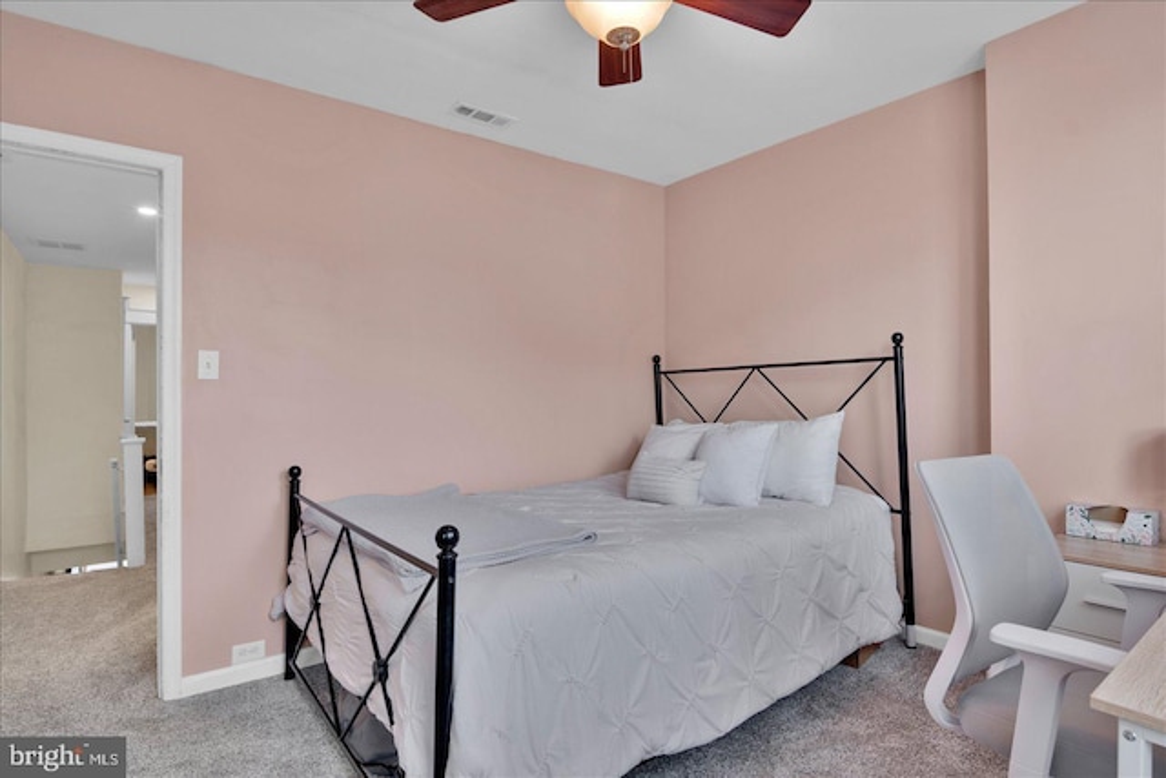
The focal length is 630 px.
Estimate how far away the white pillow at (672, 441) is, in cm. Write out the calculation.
Edges: (638, 456), (705, 427)
True span ≈ 35.8 cm
Span in pixels = sqrt((705 - 638)^2 + (456 - 427)^2) = 73 px
Distance from the camera = focal length * true span / span in pixels = 630 * 35.8 / 73 = 309.0 cm
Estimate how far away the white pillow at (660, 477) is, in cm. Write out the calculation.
Edges: (627, 476), (700, 484)
True span ≈ 32.8 cm
Span in pixels = sqrt((700 - 627)^2 + (484 - 476)^2) = 73 px
Distance from the camera = focal length * true span / span in pixels = 630 * 32.8 / 73 = 283.1 cm
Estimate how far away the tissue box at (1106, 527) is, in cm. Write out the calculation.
Edges: (1064, 517), (1159, 529)
True span ≈ 32.1 cm
Span in pixels = sqrt((1159 - 1064)^2 + (529 - 517)^2) = 96 px
Distance from the camera = focal length * true span / span in pixels = 630 * 32.1 / 96 = 210.7 cm
